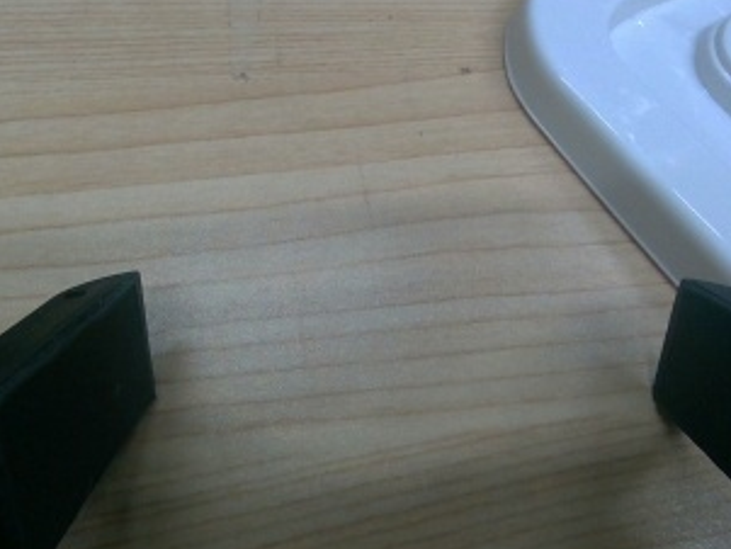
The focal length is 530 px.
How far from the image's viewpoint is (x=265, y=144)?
12.2 cm

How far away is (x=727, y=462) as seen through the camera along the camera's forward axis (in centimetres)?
7.5

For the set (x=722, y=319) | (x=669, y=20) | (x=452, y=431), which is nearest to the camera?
(x=722, y=319)

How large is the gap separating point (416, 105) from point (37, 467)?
0.106 m

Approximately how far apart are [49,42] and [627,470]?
16.5cm

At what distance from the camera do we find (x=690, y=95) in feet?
0.428

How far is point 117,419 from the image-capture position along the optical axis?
75 mm

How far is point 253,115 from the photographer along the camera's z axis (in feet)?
0.413

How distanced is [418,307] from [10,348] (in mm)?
69

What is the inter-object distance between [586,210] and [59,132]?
122mm

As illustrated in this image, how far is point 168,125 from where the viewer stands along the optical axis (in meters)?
0.124

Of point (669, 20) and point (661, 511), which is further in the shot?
point (669, 20)

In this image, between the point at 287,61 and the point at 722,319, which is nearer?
the point at 722,319

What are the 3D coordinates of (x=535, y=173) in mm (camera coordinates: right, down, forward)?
(38, -23, 120)

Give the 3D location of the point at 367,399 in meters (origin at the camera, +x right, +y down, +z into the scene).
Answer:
(0.000, 0.023, 0.097)

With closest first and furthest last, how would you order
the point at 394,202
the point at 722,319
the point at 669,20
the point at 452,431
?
1. the point at 722,319
2. the point at 452,431
3. the point at 394,202
4. the point at 669,20

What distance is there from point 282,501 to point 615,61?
11.7 cm

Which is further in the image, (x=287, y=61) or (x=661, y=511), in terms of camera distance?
(x=287, y=61)

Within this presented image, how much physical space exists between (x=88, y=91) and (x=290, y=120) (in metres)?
0.051

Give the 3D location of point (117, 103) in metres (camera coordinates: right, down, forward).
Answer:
(-0.060, -0.042, 0.127)

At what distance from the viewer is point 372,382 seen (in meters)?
0.099

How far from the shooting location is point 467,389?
3.88 inches

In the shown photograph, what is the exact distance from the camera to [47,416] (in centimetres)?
6.2
